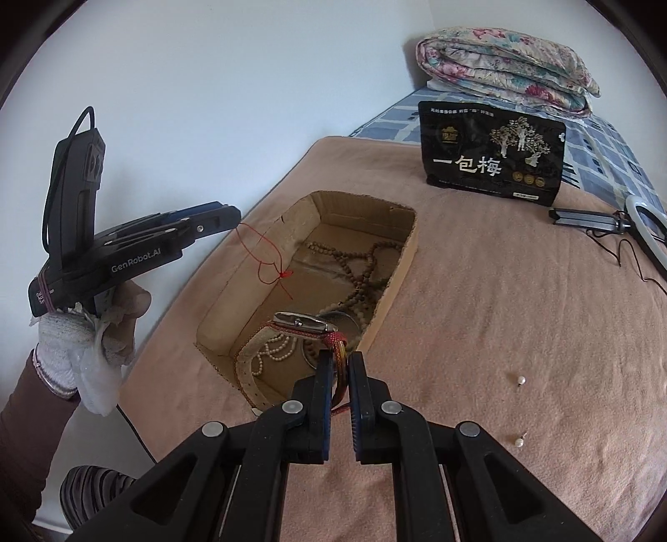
Question: what depth is the wristwatch located at (302, 325) at
(in inches)
Answer: about 4.8 inches

Question: Depth estimate for the spot at pixel (514, 163), please. (in inches)
Answer: about 11.2 inches

Question: Do you think the spot at pixel (342, 71) or the spot at pixel (341, 207) is closer to the camera?
Answer: the spot at pixel (341, 207)

Question: the depth at the spot at pixel (330, 306) in inches?
Answer: about 11.9 inches

